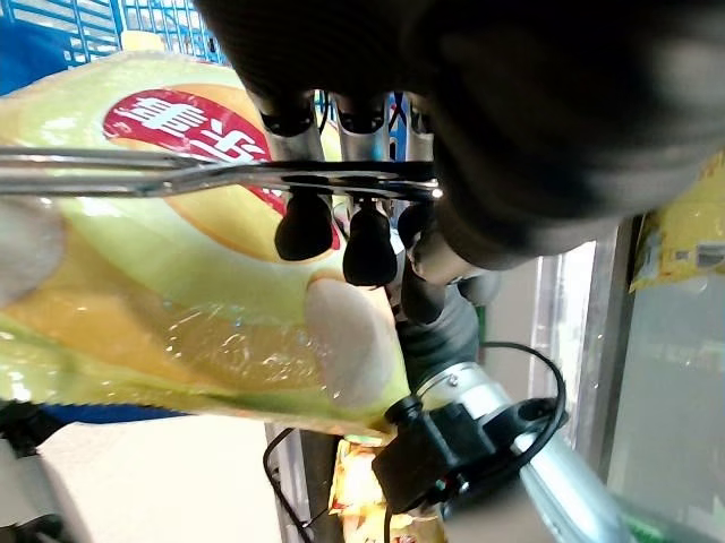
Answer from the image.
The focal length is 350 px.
- distance from point 569,516 to point 284,224 (centimeters): 20
- point 633,140 observed depth (centimeters): 5
- point 134,78 depth estimate (centimeters): 19
